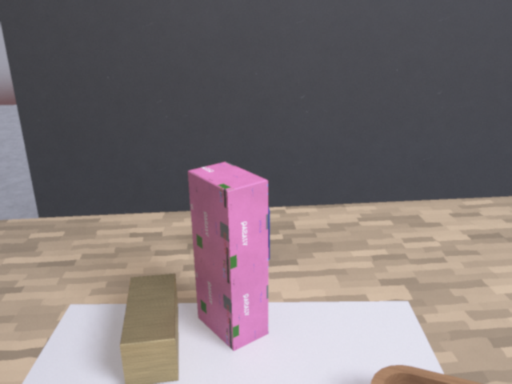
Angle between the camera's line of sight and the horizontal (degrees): 22
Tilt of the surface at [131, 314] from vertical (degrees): 90
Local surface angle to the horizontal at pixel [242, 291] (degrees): 90
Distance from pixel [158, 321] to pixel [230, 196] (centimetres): 12.8
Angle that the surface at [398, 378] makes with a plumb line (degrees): 0
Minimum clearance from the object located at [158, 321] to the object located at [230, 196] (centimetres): 2.0
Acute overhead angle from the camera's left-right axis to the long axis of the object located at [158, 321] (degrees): 81
